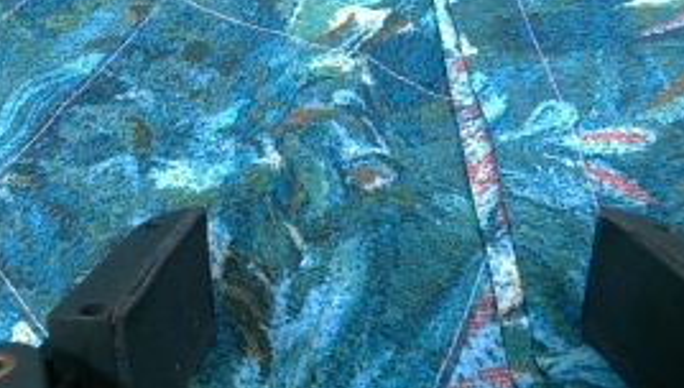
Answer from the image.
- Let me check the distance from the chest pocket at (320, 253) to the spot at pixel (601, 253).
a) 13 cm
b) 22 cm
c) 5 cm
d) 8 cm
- c) 5 cm
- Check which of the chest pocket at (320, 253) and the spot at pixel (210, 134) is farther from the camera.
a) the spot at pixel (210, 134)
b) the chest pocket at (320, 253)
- a) the spot at pixel (210, 134)
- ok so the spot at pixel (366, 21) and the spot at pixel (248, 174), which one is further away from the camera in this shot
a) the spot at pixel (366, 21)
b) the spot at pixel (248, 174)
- a) the spot at pixel (366, 21)
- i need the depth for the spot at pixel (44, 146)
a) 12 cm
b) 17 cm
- a) 12 cm
